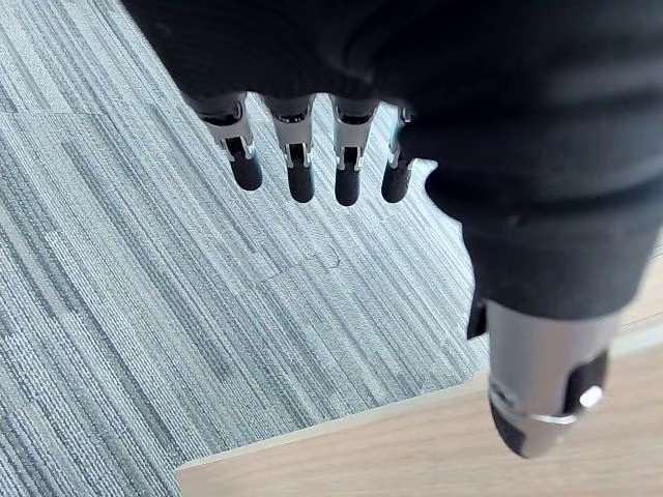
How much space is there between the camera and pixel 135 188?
2.002 ft

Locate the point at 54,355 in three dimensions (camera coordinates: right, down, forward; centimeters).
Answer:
(-37.9, 13.1, 41.5)

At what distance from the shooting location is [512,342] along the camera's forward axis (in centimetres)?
6.4

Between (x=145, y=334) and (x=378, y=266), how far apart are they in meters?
0.720

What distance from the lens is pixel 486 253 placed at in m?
0.054

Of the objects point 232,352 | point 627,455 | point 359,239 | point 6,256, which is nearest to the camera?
point 627,455

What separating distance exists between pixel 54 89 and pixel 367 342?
863 mm

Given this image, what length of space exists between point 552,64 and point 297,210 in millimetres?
902

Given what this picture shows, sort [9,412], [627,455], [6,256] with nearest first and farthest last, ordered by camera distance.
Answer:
[627,455] → [9,412] → [6,256]

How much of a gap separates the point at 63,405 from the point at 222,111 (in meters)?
0.483

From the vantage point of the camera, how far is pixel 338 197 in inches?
7.85

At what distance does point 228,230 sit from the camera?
0.712 metres

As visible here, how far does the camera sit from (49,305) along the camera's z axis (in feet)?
1.432

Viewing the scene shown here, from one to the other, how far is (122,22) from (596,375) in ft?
3.808

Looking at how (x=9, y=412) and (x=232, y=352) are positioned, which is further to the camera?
(x=232, y=352)

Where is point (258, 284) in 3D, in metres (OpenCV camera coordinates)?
(-0.180, 0.059, 0.693)

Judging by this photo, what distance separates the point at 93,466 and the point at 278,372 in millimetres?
299

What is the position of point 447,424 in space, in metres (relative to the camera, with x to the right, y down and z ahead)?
(0.052, 0.081, 0.153)

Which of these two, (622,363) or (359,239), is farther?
(359,239)

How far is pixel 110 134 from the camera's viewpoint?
0.633 m

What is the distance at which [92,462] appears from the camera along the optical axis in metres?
0.389

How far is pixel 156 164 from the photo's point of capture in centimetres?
67.2

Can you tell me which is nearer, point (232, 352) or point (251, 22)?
point (251, 22)
